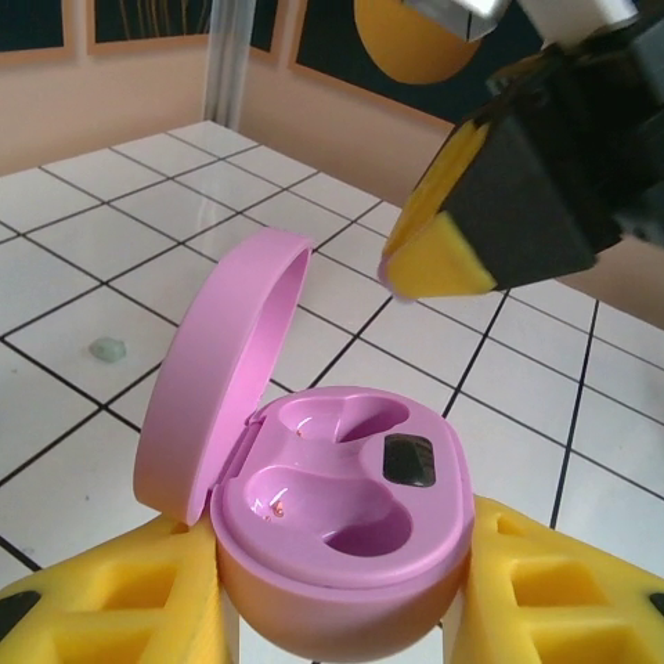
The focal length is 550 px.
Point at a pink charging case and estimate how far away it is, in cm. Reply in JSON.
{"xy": [334, 487], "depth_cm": 8.5}
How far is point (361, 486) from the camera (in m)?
0.085
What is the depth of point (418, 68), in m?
0.700
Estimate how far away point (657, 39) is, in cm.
14.2
